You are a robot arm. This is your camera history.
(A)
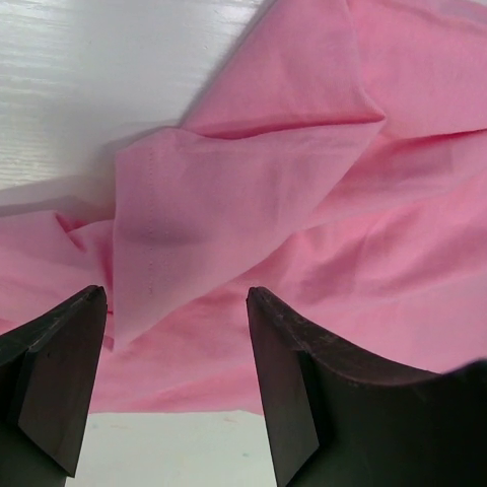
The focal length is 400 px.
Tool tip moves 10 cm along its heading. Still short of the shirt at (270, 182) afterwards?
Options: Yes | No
No
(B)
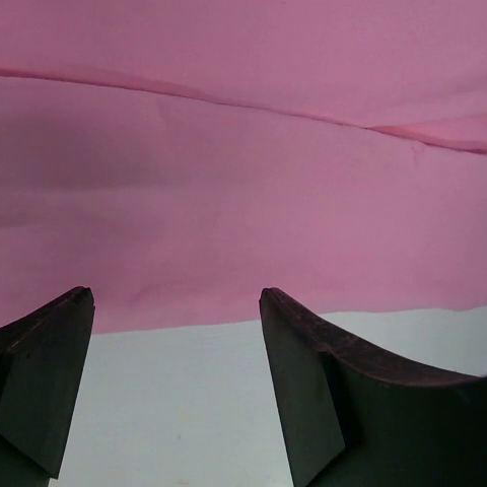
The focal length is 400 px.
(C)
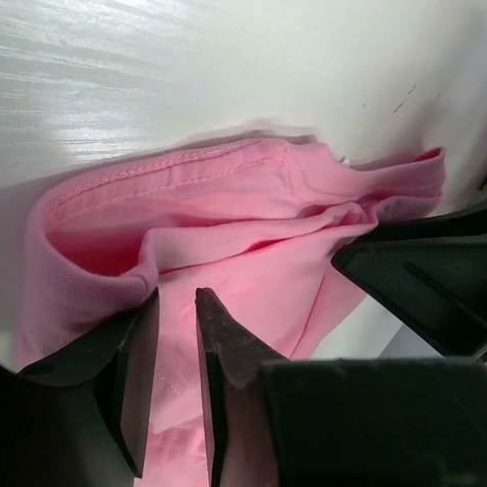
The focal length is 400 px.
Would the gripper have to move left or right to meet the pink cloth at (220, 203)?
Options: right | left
right
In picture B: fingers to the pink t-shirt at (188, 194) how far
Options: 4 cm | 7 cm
7 cm
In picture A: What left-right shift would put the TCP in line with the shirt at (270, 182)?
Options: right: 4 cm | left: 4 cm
right: 4 cm
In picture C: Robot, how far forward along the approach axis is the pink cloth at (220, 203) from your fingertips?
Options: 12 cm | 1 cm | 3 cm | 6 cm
3 cm
